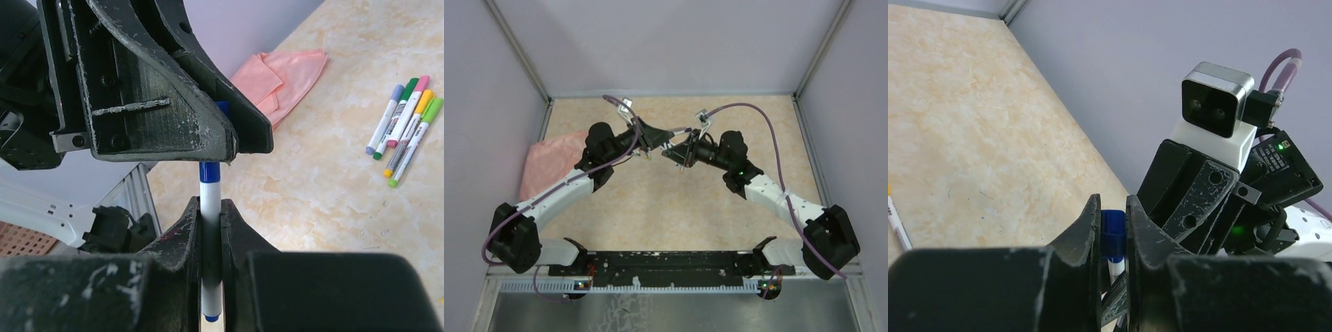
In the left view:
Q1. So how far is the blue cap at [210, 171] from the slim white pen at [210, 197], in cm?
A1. 1.1cm

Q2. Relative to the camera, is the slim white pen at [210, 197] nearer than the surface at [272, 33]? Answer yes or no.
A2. Yes

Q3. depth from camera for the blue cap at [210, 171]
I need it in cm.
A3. 11.1cm

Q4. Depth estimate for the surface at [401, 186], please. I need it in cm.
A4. 34.2cm

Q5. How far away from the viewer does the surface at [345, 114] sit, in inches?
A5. 17.8in

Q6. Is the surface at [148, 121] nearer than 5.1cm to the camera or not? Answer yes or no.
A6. No

